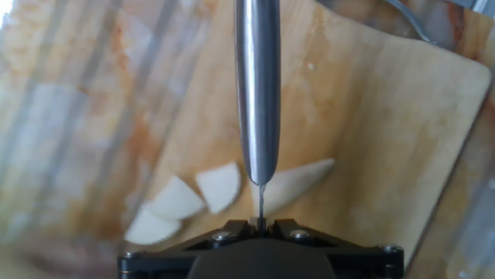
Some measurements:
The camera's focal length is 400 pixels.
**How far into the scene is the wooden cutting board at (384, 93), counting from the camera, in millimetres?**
336 mm from the camera.

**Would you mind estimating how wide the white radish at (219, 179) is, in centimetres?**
Approximately 3.3 cm.

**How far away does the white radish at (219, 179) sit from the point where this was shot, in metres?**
Somewhere near 0.331 m.

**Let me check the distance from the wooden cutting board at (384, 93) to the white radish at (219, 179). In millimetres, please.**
The distance is about 154 mm.

